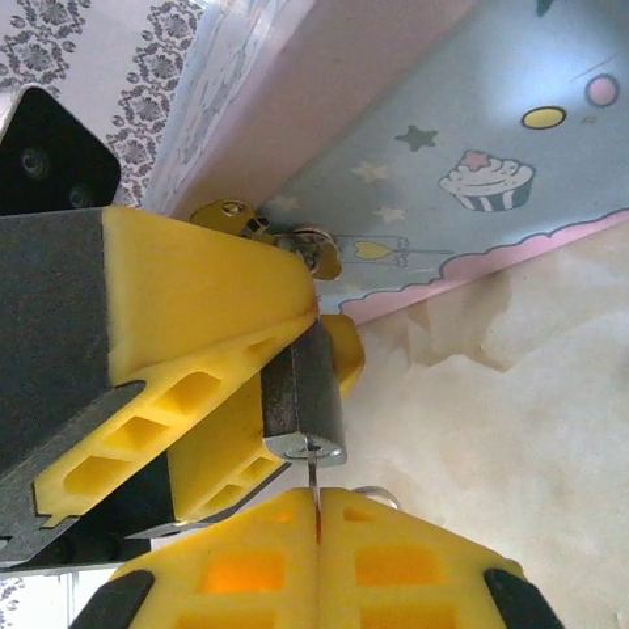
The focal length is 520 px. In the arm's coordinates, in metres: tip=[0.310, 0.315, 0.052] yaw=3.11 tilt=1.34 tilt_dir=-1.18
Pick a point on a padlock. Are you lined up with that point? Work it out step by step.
Padlock: at (303, 395)
Going straight down, the gripper lands at: (316, 514)
Error right in the picture ≈ 0.004 m
Error up in the picture ≈ 0.021 m
Picture right, in the arm's axes = (cos(yaw), sin(yaw)) = (cos(3.11), sin(3.11)) = (-1.000, 0.032)
Picture up, in the arm's axes = (-sin(yaw), cos(yaw)) = (-0.032, -1.000)
Move = error right · picture right + error up · picture up = 0.004 · (-1.000, 0.032) + 0.021 · (-0.032, -1.000) = (-0.005, -0.021) m
New position = tip + move = (0.310, 0.315) + (-0.005, -0.021) = (0.305, 0.294) m
Length of the move = √((-0.005)² + (-0.021)²) = 0.022 m
Lined up (within 0.02 m)? 0.022 ≥ 0.02, so no
